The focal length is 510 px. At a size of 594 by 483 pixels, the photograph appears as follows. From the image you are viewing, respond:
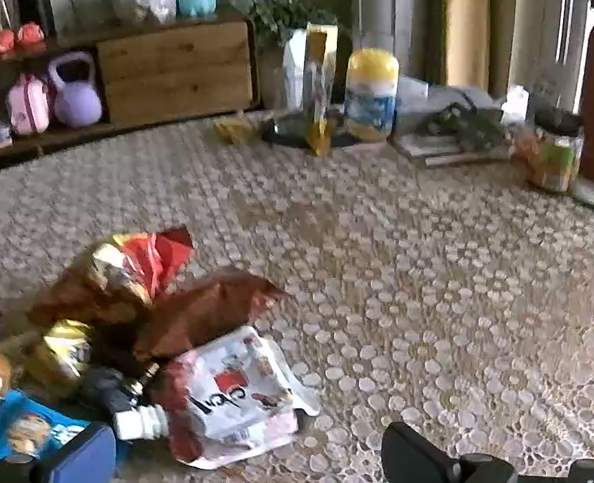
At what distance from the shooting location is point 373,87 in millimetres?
591

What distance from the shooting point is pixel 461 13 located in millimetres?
1529

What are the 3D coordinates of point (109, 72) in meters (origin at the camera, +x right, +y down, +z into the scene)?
(-0.602, -0.574, 1.568)

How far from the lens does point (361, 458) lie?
271mm

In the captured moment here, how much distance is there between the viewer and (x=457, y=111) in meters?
0.639

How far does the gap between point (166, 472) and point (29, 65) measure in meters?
1.758

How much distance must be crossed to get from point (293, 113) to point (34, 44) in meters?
1.385

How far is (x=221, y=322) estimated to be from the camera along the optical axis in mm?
311

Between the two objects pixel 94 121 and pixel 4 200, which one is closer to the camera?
pixel 4 200

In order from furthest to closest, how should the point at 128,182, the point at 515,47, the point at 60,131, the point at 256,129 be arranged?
the point at 60,131 → the point at 515,47 → the point at 256,129 → the point at 128,182

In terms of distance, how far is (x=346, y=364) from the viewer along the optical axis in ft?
1.096

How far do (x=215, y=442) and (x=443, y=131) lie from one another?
50.9 cm

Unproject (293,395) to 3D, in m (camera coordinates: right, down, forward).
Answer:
(-0.001, 0.083, 0.270)

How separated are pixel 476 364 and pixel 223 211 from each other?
281mm

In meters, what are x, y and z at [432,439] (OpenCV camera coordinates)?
(0.082, 0.114, 0.281)

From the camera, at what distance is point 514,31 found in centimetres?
148.6

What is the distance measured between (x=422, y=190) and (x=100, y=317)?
35.8 centimetres

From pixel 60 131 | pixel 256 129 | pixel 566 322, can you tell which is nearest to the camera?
pixel 566 322

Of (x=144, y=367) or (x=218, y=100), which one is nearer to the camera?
(x=144, y=367)

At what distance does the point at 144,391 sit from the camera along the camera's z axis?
286 mm

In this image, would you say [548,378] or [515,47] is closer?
[548,378]

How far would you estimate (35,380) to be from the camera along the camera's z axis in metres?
0.313

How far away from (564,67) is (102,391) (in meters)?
0.662
